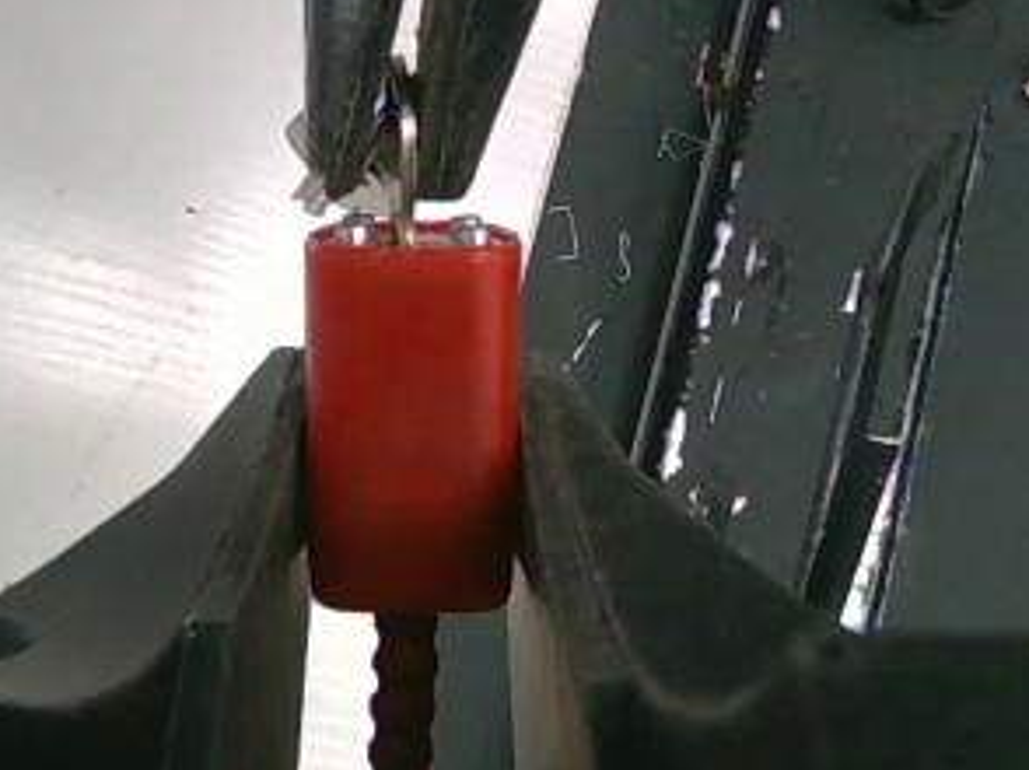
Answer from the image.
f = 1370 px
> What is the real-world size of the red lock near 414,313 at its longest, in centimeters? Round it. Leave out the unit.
3
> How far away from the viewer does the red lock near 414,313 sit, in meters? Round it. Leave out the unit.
0.11
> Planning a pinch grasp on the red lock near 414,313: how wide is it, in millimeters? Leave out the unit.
17
